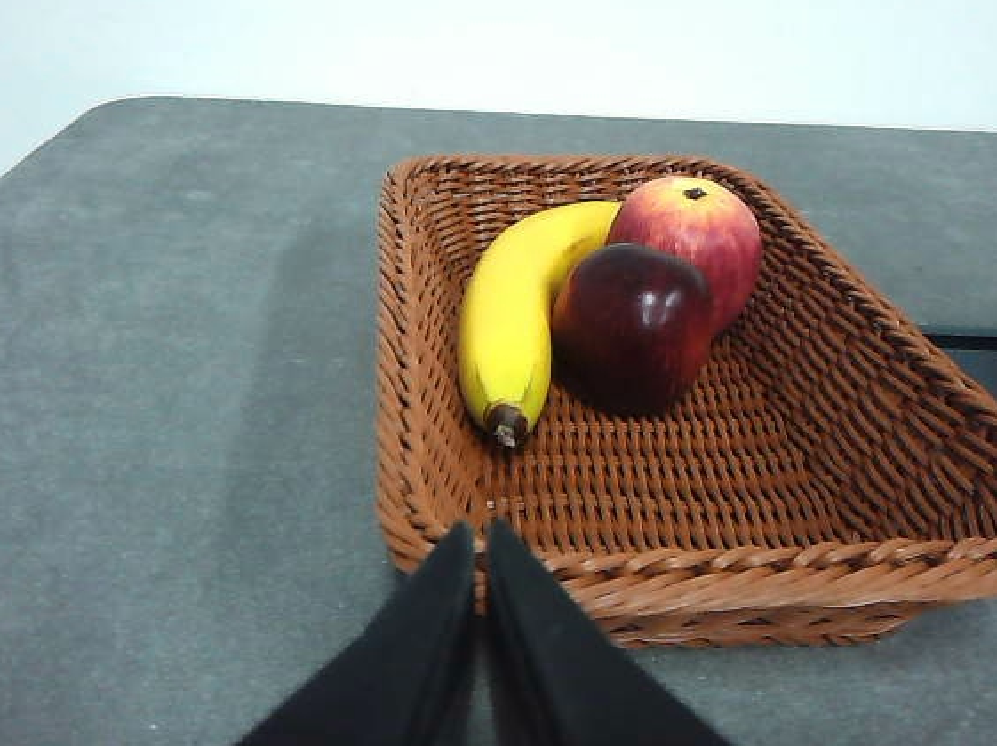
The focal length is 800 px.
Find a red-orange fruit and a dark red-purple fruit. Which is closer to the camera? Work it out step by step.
Red-orange fruit: at (695, 230), depth ≈ 33.7 cm
Dark red-purple fruit: at (637, 322), depth ≈ 29.8 cm
Comparison: 29.8 < 33.7
Answer: dark red-purple fruit
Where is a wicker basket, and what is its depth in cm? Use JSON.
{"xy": [894, 439], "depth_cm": 27.6}
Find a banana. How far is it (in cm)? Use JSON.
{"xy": [510, 308], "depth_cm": 31.9}
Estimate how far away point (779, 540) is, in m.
0.274
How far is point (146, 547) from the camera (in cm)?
27.1
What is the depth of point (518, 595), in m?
0.096
